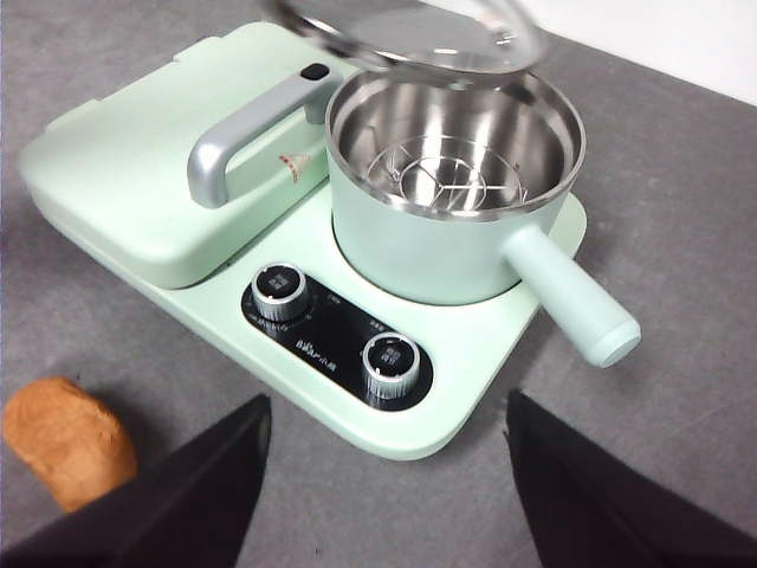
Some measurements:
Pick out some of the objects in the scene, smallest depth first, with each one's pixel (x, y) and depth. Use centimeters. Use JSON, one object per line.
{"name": "brown bread", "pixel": [70, 440], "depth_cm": 29.5}
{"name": "mint green electric cooker", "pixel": [374, 247], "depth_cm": 32.5}
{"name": "mint green saucepan", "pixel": [441, 197], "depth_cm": 38.1}

